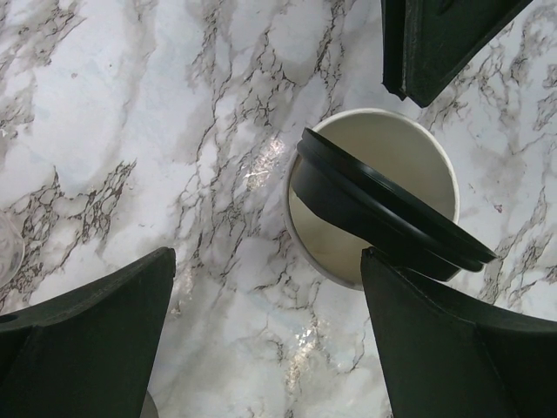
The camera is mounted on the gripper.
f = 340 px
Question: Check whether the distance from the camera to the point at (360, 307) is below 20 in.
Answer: Yes

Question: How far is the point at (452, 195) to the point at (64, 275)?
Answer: Approx. 10.3 in

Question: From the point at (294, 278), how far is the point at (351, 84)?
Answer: Approx. 6.6 in

